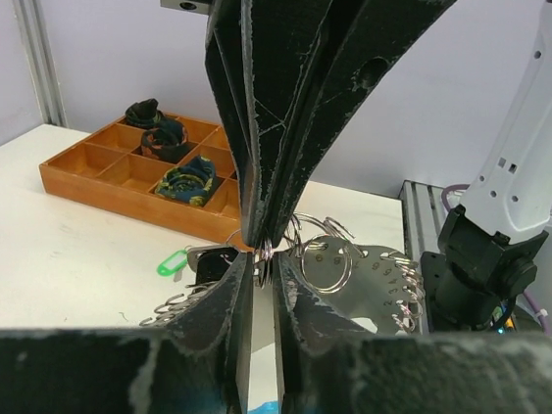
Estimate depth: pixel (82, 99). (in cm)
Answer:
Estimated at 77.1 centimetres.
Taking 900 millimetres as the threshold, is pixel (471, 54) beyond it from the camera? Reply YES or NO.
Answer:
NO
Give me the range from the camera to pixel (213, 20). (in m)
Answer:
It's roughly 0.124 metres from the lens.
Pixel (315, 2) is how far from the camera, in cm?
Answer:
8.1 centimetres from the camera.
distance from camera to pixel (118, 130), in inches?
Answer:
Depth: 26.5 inches.
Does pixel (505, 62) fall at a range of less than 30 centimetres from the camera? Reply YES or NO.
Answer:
NO
